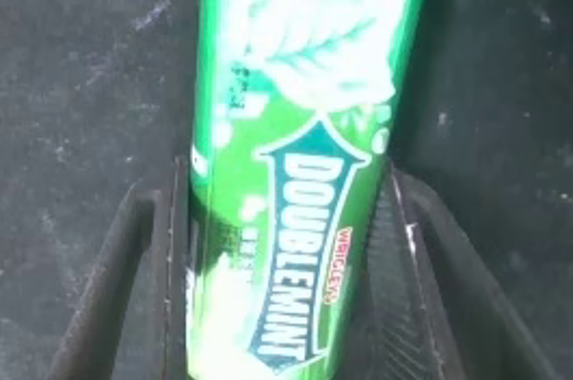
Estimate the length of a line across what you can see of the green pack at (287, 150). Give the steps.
Real span ≈ 2.9 cm
Edges: (193, 144), (381, 157)
Span in pixels = √((381 - 193)² + (157 - 144)²) = 188 px
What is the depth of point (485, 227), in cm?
12.9
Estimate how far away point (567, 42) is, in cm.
10.9
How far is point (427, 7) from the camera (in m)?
0.107
